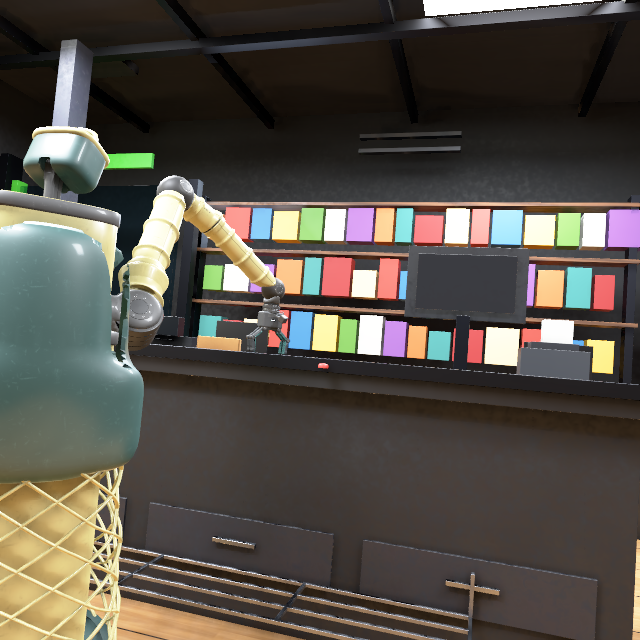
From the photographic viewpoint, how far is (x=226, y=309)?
6297mm

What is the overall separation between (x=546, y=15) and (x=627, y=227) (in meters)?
1.711

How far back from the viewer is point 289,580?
1853 mm

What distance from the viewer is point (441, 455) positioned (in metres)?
1.777

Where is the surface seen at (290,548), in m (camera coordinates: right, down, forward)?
(-0.100, 0.774, 1.876)

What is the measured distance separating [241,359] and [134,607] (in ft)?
3.194

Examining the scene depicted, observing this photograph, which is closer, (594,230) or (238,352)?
(238,352)

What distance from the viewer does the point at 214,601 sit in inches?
76.58

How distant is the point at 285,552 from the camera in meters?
1.880

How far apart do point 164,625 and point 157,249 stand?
50.07 inches

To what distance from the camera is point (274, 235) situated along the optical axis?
517.2cm

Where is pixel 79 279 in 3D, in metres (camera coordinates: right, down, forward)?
(-0.467, -0.079, 1.074)

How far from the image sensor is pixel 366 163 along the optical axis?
5986 mm

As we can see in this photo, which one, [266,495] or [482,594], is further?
[266,495]

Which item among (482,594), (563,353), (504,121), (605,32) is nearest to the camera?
(482,594)

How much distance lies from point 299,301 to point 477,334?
7.032 ft

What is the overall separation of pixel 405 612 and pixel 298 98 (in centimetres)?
522.0

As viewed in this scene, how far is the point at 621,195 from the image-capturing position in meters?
5.276

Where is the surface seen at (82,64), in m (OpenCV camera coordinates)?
(-1.931, -2.078, 4.503)

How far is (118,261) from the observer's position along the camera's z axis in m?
1.306

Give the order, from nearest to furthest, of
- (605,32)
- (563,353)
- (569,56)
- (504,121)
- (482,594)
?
(482,594) → (563,353) → (605,32) → (569,56) → (504,121)

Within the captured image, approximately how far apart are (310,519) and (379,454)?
32.8 cm

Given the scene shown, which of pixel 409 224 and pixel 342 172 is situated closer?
pixel 409 224
